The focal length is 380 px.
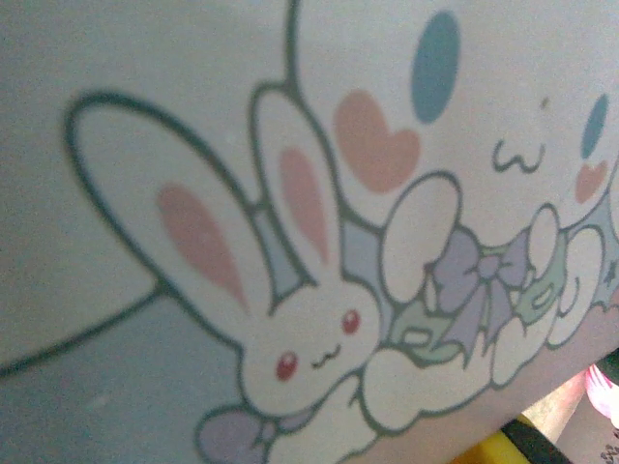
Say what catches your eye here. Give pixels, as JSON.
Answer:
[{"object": "tin", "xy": [291, 193]}]

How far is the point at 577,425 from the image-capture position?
0.538m
